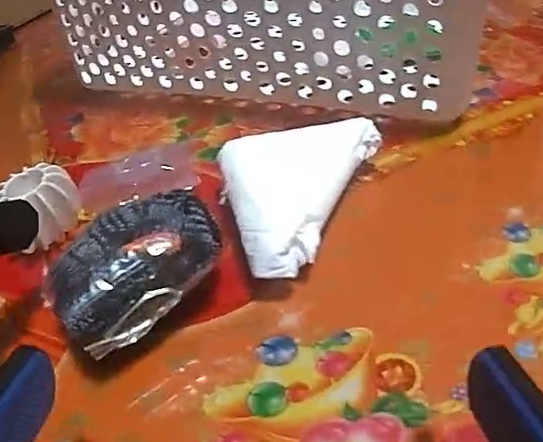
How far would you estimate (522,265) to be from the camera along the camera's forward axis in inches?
7.47

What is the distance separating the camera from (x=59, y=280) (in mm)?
162

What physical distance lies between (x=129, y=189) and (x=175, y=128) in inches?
3.50

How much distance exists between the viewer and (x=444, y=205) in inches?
8.78

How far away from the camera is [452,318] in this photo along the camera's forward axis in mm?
176

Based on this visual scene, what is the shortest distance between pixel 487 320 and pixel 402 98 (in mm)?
131

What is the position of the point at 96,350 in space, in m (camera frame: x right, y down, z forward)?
(-0.060, 0.045, 0.160)

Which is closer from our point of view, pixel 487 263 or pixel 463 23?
pixel 487 263

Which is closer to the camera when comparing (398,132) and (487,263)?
(487,263)

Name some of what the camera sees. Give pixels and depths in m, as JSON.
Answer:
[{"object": "folded white cloth", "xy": [290, 191], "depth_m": 0.199}, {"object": "white perforated basket", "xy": [267, 5], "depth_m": 0.237}]

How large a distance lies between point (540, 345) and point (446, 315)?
0.127 feet

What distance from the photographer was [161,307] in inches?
6.44

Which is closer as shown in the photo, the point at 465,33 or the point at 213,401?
the point at 213,401

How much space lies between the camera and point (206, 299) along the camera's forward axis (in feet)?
0.641

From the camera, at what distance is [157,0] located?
0.255 metres

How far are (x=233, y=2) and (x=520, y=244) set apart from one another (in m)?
0.187

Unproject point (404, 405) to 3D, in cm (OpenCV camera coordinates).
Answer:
(4.4, 6.1, 15.2)

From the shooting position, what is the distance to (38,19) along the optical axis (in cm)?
55.7
